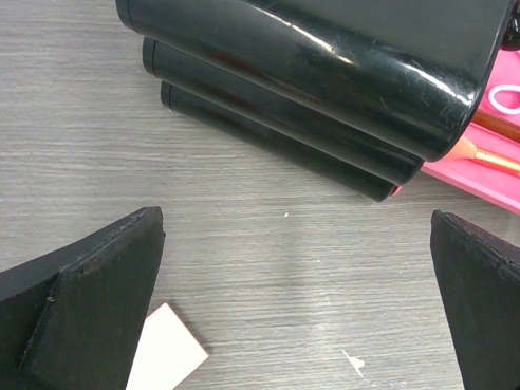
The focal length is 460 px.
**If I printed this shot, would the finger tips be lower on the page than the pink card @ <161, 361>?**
No.

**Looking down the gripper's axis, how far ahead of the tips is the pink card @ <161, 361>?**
Close to 19 mm.

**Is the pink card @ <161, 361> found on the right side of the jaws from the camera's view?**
no

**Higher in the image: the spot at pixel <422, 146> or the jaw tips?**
In the image, the spot at pixel <422, 146> appears higher than the jaw tips.

